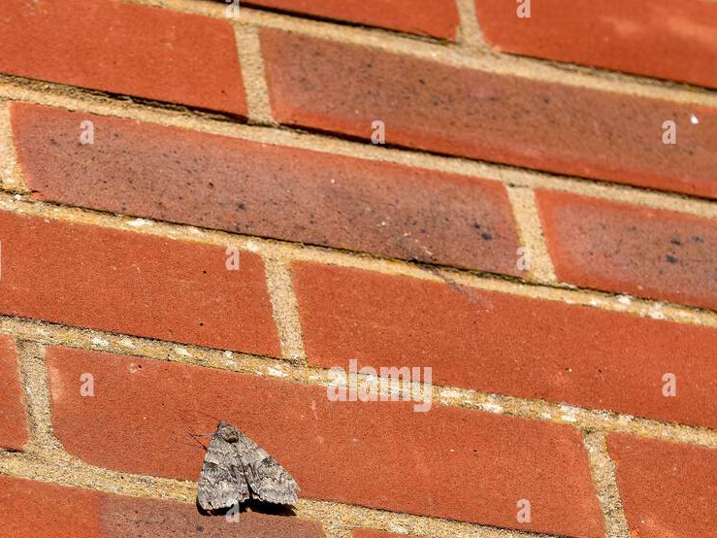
Need depth of the grey moth on brick at (241, 473) from the camera.
A. 80.6 centimetres B. 148.0 centimetres
Answer: A. 80.6 centimetres
What's the grasp width for the grey moth on brick at (241, 473)?
A. 16.5 centimetres B. 6.1 centimetres C. 3.7 centimetres D. 10.0 centimetres
Answer: C. 3.7 centimetres
